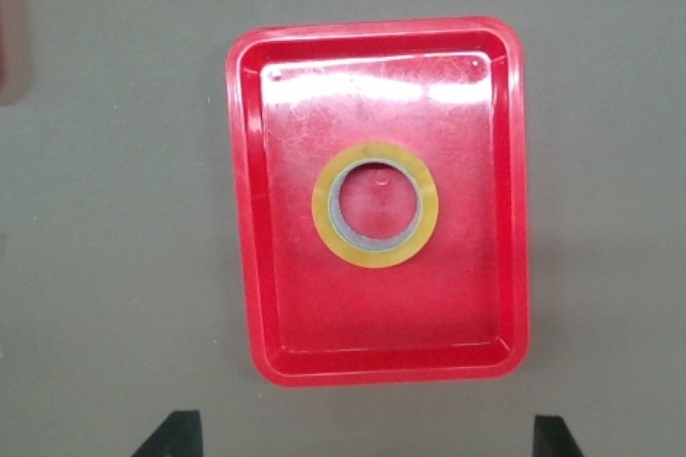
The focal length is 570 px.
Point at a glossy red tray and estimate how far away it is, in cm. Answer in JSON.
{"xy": [326, 98], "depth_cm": 53.2}
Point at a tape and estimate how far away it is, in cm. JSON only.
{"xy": [366, 251], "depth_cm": 50.1}
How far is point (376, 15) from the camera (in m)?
0.52
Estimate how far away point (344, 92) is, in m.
0.53
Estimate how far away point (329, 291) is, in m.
0.56
